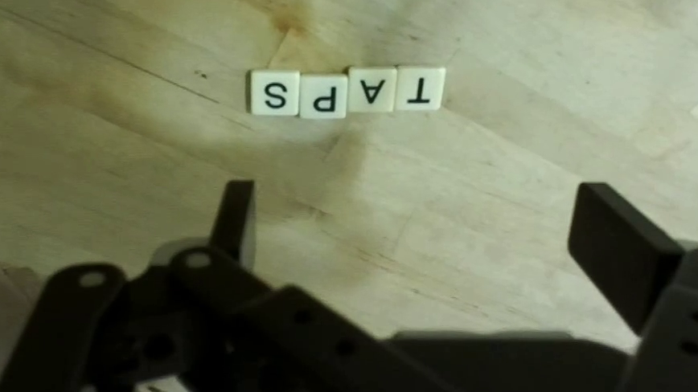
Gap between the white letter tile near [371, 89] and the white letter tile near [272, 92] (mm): 19
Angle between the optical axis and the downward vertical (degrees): 38
